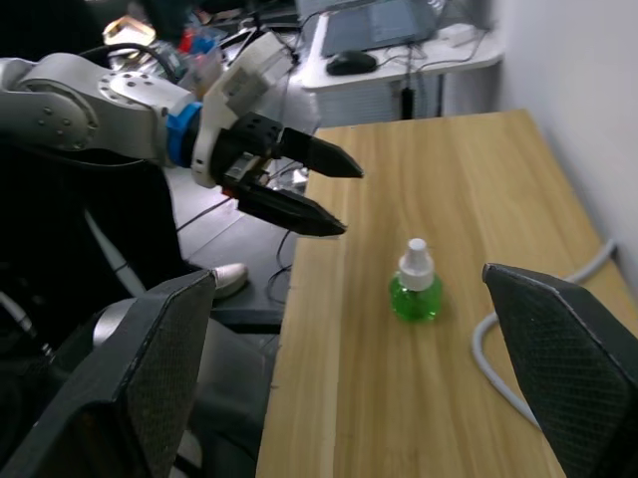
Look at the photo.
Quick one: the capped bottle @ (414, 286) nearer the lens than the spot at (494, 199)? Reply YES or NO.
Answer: YES.
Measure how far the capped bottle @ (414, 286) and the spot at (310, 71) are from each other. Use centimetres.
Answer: 65.7 centimetres.
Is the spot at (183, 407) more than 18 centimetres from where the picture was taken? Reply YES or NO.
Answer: NO.
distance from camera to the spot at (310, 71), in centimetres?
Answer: 82.2 centimetres.
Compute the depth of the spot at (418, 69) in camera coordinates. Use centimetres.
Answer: 74.4 centimetres.
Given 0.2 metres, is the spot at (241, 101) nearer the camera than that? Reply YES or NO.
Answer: NO.
